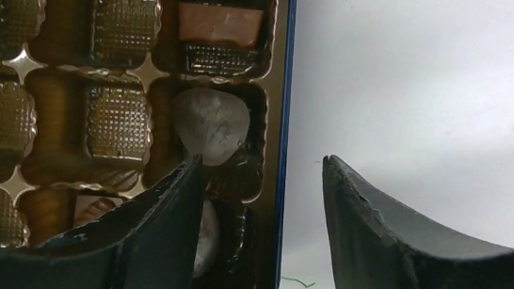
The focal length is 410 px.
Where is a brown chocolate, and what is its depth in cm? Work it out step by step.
Location: (222, 25)
Edge pixels: (217, 43), (221, 6)
Size in pixels = √((221 − 217)² + (43 − 6)²) = 37 px
True size ≈ 1.5 cm
Depth = focal length × true size ÷ size in pixels = 410 × 1.5 ÷ 37 = 16.6 cm
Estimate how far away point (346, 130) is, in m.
0.20
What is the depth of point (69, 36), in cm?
16.0
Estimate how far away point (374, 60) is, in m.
0.20
